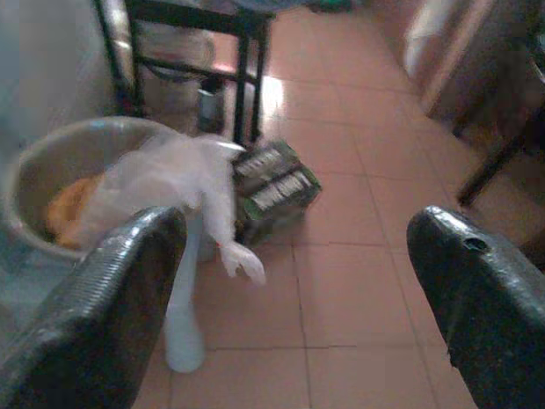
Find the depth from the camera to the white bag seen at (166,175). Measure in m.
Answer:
Somewhere near 0.464 metres.
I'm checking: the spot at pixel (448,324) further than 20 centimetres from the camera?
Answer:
no
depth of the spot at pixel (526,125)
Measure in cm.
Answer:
Depth: 90.0 centimetres.
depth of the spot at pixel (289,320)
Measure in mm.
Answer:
I'd estimate 820 millimetres.
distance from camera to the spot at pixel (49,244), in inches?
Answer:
I'd estimate 16.8 inches.
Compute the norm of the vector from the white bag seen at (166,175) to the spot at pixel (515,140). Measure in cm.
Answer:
About 91.7 centimetres, straight-line.
